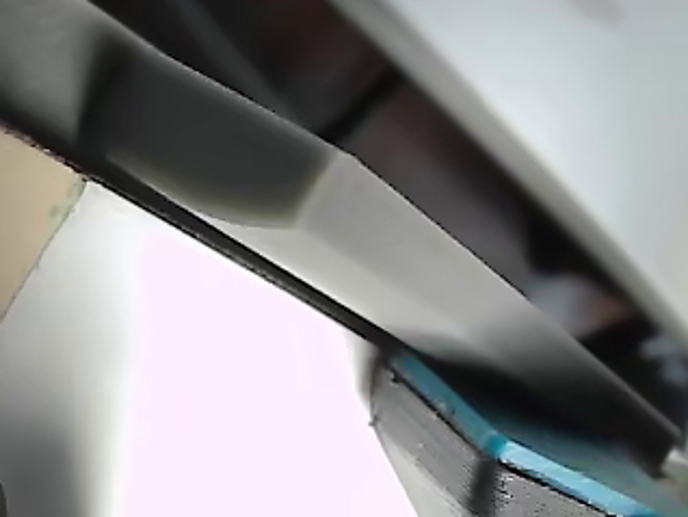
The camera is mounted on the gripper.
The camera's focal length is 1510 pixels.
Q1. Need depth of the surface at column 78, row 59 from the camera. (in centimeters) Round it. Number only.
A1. 11

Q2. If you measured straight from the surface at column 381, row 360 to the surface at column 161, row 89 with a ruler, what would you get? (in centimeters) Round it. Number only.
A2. 5

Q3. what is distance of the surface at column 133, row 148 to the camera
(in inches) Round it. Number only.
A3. 4

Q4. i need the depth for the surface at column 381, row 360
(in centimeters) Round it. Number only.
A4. 15

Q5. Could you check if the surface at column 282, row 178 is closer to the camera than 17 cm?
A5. yes

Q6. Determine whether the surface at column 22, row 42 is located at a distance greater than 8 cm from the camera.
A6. yes

